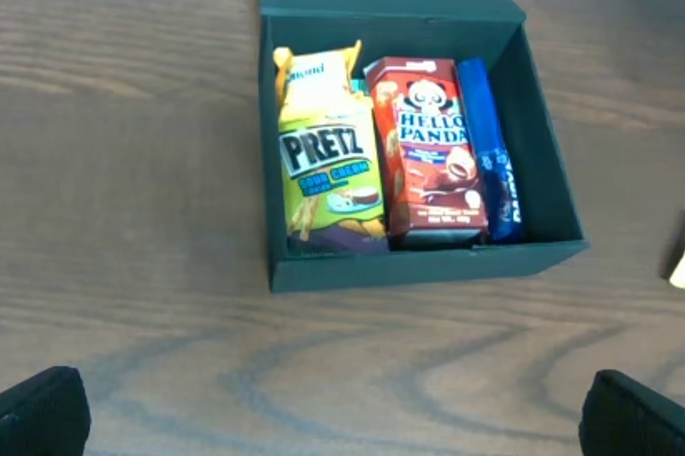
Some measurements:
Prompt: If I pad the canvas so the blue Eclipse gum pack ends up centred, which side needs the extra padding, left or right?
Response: Right

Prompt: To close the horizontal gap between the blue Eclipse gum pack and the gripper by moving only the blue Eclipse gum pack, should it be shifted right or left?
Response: Left

